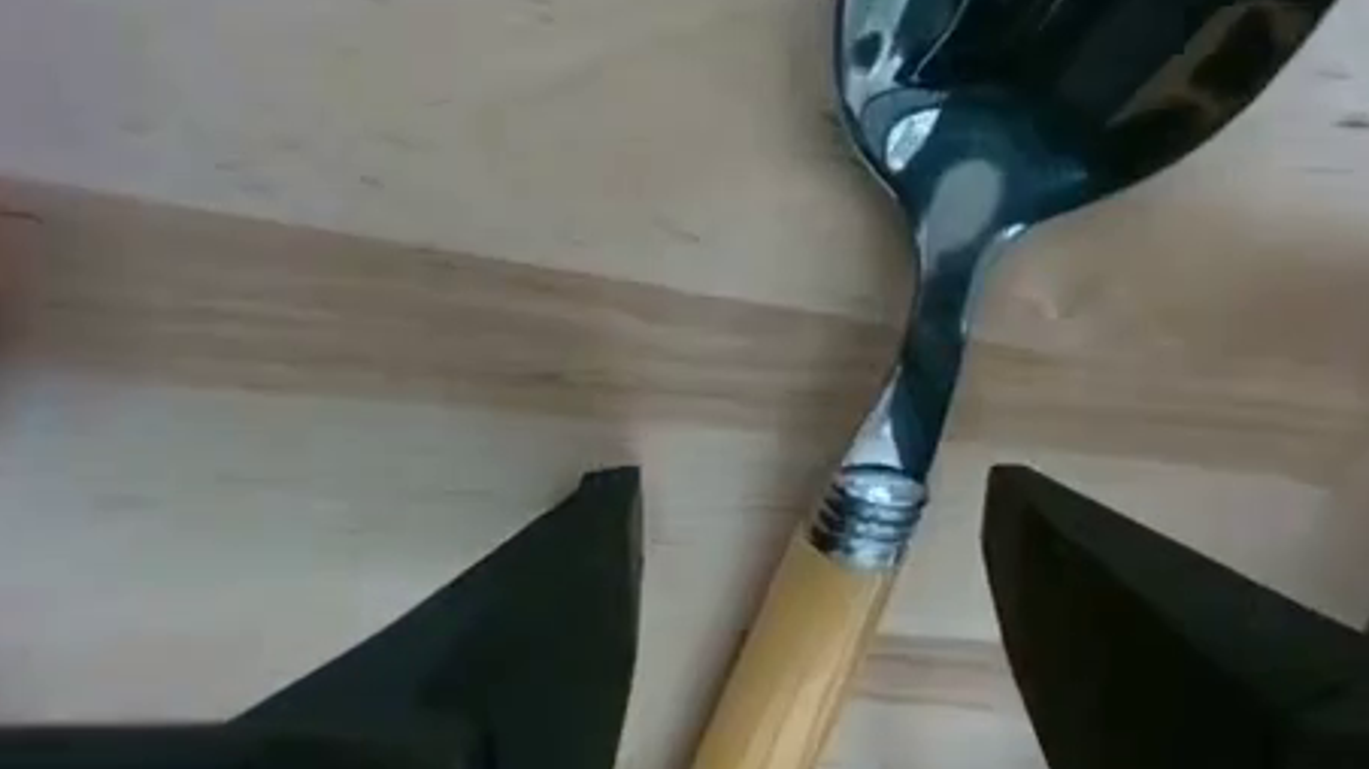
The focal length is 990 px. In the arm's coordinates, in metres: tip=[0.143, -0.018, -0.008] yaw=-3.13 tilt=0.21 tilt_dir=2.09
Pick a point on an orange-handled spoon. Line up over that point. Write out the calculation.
Orange-handled spoon: pixel (916, 389)
Going straight down, the gripper lands at: (836, 514)
Error right in the image: about 0.007 m
Error up in the image: about 0.018 m
Image right, in the arm's axes = (cos(yaw), sin(yaw)) = (cos(-3.13), sin(-3.13)) = (-1.000, -0.012)
Image up, in the arm's axes = (-sin(yaw), cos(yaw)) = (0.012, -1.000)
Move = error right * image right + error up * image up = 0.007 * (-1.000, -0.012) + 0.018 * (0.012, -1.000) = (-0.007, -0.018) m
New position = tip + move = (0.143, -0.018) + (-0.007, -0.018) = (0.136, -0.036) m
Length of the move = sqrt((-0.007)^2 + (-0.018)^2) = 0.019 m
Lined up to begin with (within 0.02 m)? 0.019 < 0.02, so yes
